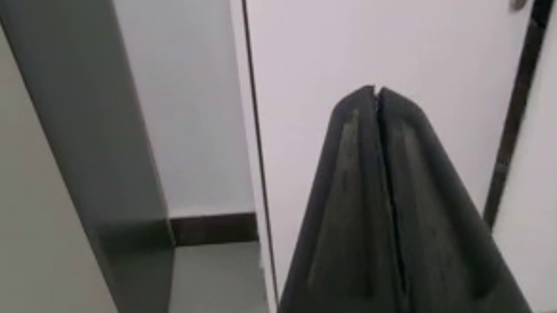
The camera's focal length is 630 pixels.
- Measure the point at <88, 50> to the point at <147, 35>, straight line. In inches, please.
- About 6.1 inches, straight-line.
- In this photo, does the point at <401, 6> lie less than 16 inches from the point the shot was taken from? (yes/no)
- no
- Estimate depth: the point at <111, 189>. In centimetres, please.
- I'd say 75.2 centimetres.
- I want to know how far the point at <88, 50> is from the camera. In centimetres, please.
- Close to 68.3 centimetres.
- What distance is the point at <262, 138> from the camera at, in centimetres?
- It's 59.5 centimetres away.
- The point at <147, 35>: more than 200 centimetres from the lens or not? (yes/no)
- no
